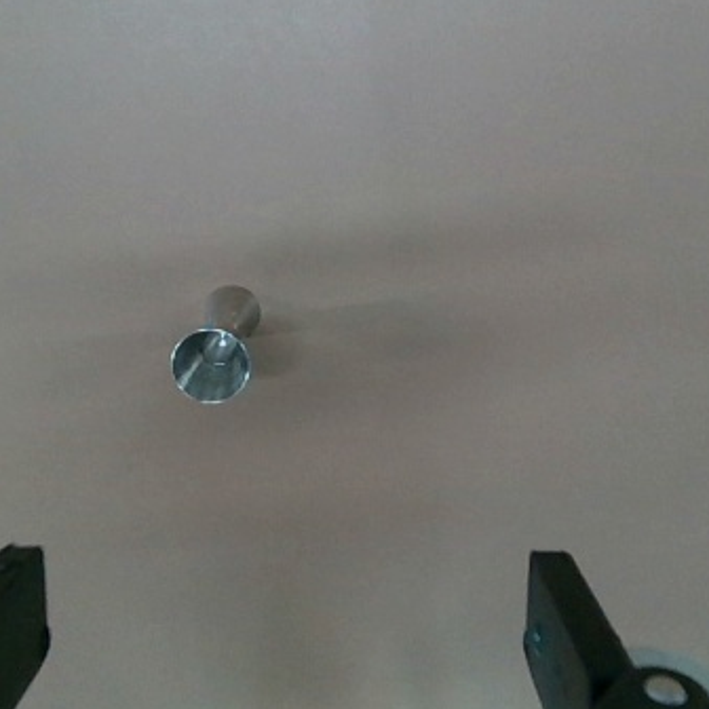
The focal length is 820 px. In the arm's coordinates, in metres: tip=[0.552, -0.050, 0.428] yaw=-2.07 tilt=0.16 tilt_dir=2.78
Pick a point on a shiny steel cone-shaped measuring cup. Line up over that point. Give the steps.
Shiny steel cone-shaped measuring cup: at (212, 361)
Where the gripper would land: (314, 193)
Gap right in the image ≈ -0.064 m
Gap up in the image ≈ -0.086 m
Image right, in the arm's axes = (cos(yaw), sin(yaw)) = (cos(-2.07), sin(-2.07)) = (-0.479, -0.878)
Image up, in the arm's axes = (-sin(yaw), cos(yaw)) = (0.878, -0.479)
Move = gap right × image right + gap up × image up = -0.064 × (-0.479, -0.878) + (-0.086) × (0.878, -0.479) = (-0.045, 0.097) m
Target = tip + move = (0.552, -0.050) + (-0.045, 0.097) = (0.507, 0.047) m
Length of the move = √((-0.045)² + 0.097²) = 0.107 m
Already lined up (within 0.02 m)? 0.107 ≥ 0.02, so no
